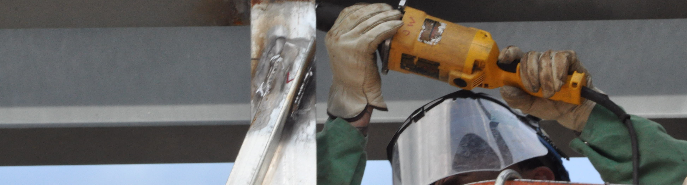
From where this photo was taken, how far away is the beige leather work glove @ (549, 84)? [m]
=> 1.730 meters, roughly.
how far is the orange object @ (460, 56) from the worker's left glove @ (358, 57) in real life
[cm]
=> It comes to 19.7 centimeters.
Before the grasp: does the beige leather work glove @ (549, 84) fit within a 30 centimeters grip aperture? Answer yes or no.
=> Yes
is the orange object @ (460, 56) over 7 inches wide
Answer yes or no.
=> No
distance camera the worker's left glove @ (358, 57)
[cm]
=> 179.6 centimeters from the camera.
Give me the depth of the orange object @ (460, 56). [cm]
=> It's 172.2 centimeters away.
